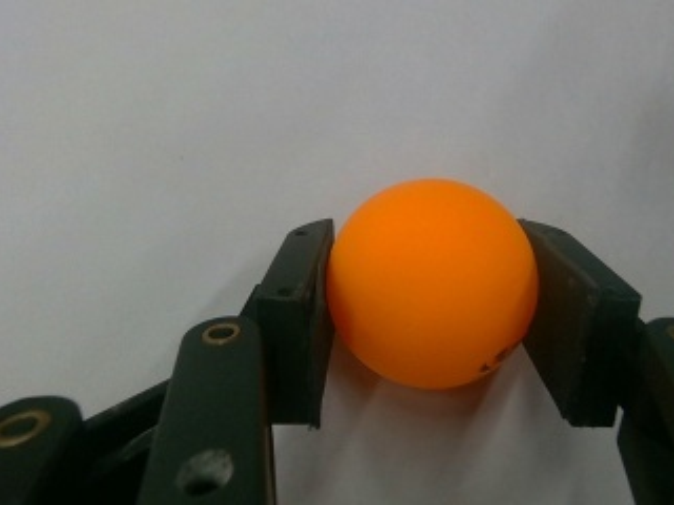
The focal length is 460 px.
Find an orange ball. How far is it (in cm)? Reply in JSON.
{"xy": [430, 264], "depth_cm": 7.1}
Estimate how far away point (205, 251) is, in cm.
11.5
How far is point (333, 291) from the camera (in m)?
0.083
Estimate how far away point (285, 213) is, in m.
0.122
